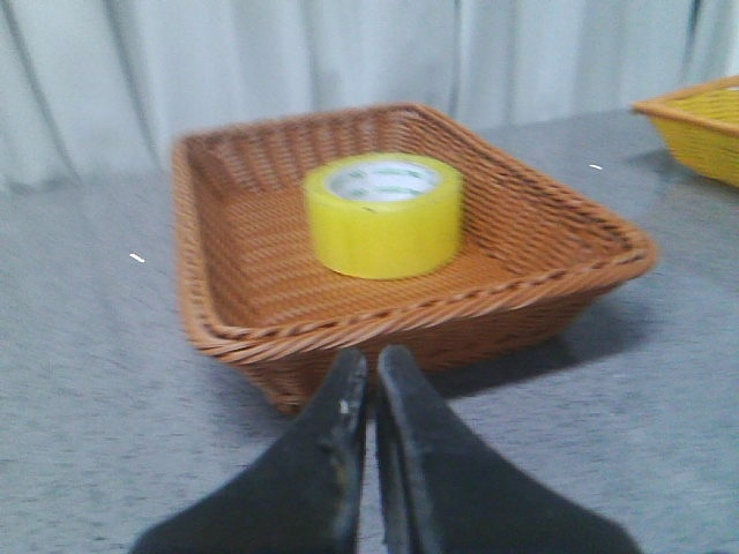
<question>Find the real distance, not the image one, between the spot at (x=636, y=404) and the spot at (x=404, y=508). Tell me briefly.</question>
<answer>Close to 256 mm.</answer>
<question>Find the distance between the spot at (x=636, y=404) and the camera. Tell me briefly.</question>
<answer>Close to 284 mm.</answer>
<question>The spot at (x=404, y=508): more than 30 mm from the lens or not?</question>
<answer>yep</answer>
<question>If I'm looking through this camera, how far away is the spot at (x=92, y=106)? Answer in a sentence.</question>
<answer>The depth is 548 mm.</answer>
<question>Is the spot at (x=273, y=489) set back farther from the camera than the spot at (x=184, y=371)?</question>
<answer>nope</answer>
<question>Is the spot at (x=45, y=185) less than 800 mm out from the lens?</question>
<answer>yep</answer>
